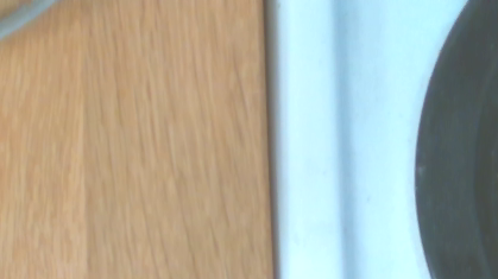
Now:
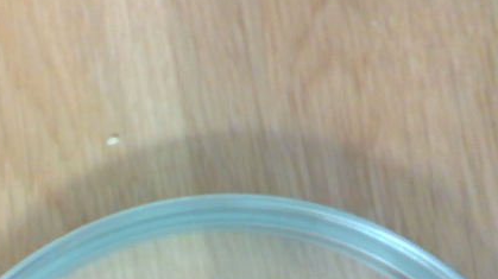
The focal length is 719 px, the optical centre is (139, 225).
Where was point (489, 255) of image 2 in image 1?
out of view
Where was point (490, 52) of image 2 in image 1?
out of view
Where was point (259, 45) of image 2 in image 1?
out of view
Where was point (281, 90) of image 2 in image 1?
out of view
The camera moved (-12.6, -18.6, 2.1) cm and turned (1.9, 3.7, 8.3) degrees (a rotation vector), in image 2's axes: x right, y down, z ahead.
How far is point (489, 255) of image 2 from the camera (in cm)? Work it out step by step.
In image 1: out of view, so can't triangulate
Depth by eye ≈ 17.6 cm
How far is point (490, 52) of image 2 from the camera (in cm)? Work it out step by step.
In image 1: out of view, so can't triangulate
Depth by eye ≈ 17.9 cm
